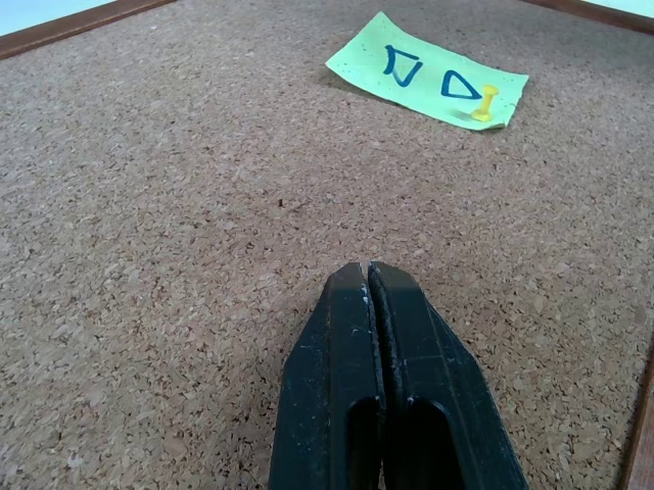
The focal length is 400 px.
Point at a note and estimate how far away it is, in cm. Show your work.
Location: (424, 70)
Endpoints: (350, 41), (513, 112)
Apparent span = sqrt((513 - 350)**2 + (112 - 41)**2) = 178 px
True span ~ 7.9 cm
Distance from the camera = focal length * true span / apparent span = 400 * 7.9 / 178 = 17.8 cm
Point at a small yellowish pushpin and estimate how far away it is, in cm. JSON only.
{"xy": [488, 96], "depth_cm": 16.9}
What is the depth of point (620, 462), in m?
0.083
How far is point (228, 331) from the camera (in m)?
0.099
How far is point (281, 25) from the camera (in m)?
0.205
